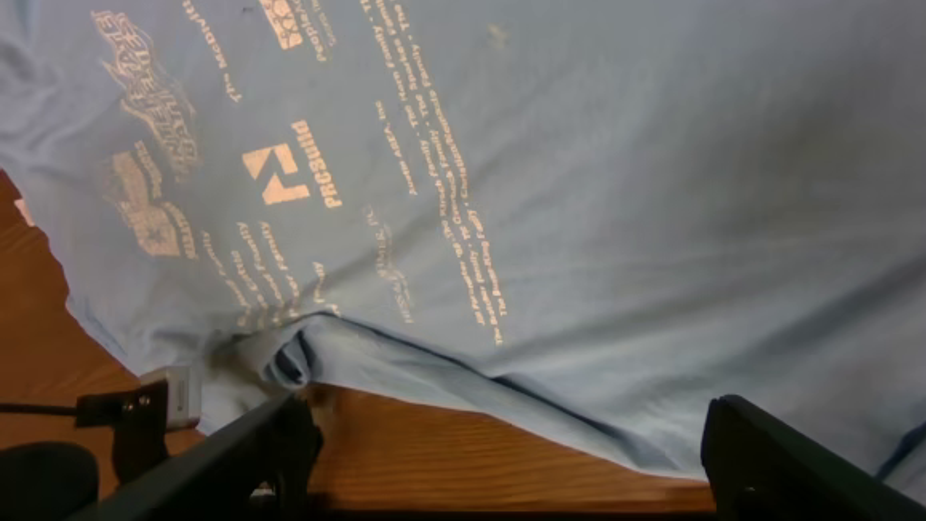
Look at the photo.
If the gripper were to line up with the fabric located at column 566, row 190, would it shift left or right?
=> right
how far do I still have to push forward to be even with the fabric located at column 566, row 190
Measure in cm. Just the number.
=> 17.7
